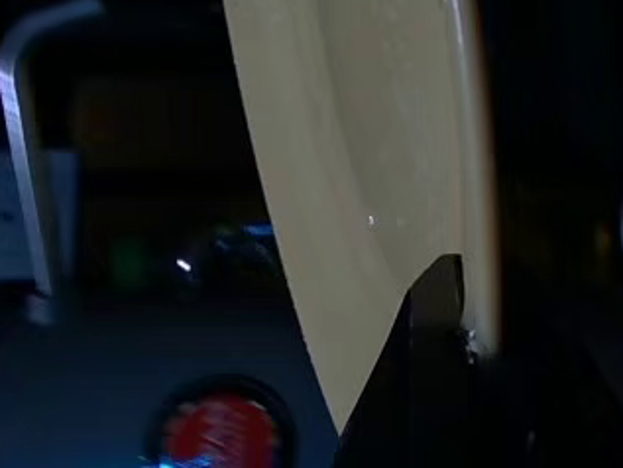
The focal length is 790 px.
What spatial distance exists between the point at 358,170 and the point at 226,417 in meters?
0.126

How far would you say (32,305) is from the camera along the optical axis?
0.318m

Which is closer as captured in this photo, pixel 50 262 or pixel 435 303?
pixel 435 303

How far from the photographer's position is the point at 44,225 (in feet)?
1.036

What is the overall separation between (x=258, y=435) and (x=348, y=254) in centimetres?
10.0

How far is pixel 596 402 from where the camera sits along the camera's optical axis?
2.84 inches

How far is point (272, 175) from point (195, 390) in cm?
8.9

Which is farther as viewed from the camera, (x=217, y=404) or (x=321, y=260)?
(x=217, y=404)

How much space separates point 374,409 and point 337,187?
13.2 cm

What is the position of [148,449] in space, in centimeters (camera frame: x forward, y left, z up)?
(28.2, 5.5, -7.4)

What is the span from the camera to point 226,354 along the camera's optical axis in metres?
0.289

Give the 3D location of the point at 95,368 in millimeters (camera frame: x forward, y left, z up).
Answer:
(296, 77, -48)

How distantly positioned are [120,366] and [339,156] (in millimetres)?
137

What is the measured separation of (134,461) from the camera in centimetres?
28.2

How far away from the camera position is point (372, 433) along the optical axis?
0.249 ft

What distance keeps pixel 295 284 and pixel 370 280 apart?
56 mm

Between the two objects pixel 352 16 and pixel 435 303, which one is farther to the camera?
pixel 352 16

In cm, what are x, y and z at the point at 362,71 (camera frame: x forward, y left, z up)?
(17.7, -1.2, 3.7)

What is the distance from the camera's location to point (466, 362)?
0.078 metres

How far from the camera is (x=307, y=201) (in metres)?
0.225

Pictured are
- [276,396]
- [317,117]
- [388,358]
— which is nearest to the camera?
[388,358]

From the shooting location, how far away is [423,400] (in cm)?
7.5

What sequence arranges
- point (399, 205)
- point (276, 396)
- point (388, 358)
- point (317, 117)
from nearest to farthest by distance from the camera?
point (388, 358), point (399, 205), point (317, 117), point (276, 396)
